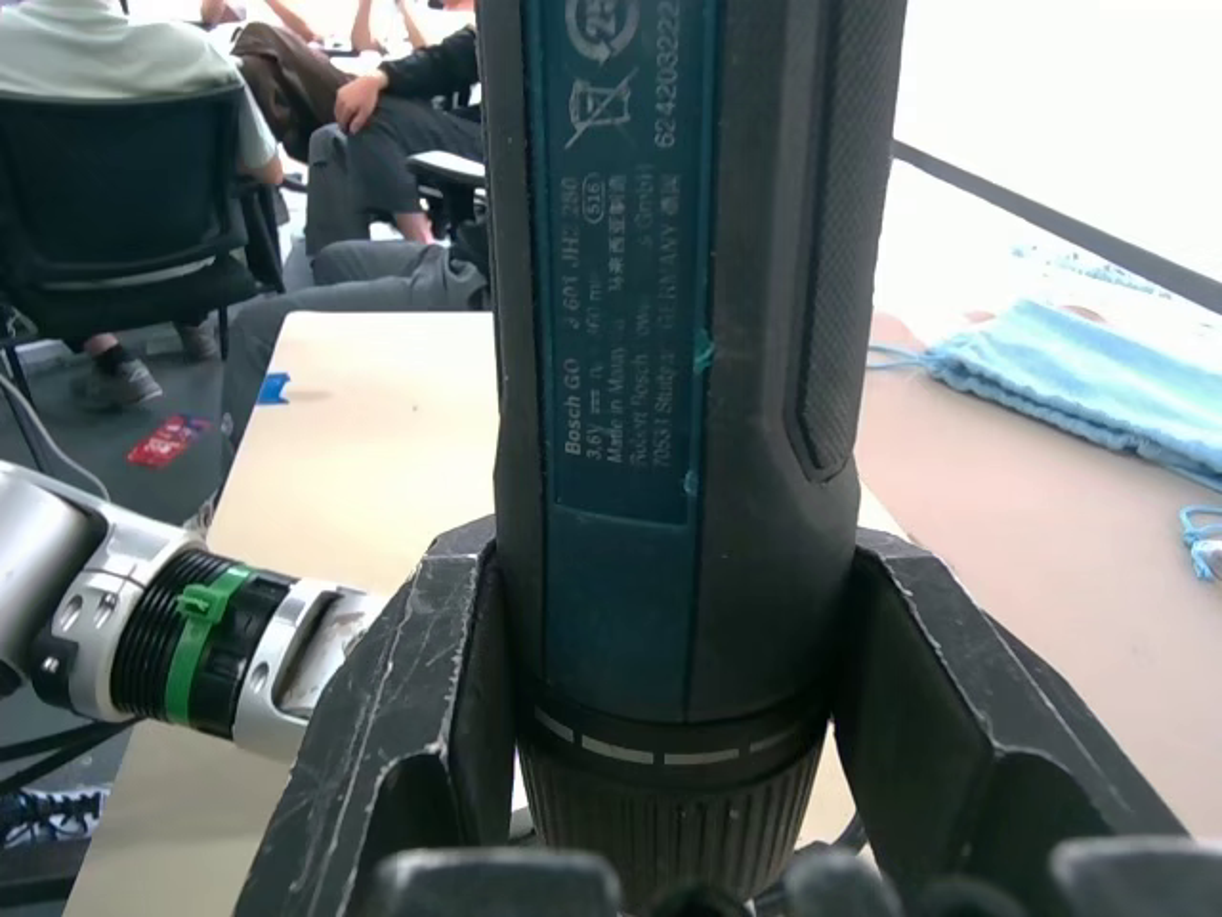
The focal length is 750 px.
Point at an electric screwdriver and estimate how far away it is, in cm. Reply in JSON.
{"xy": [690, 151], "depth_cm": 5.7}
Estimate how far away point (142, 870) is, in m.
0.25
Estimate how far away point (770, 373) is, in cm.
6.1
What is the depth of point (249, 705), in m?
0.22
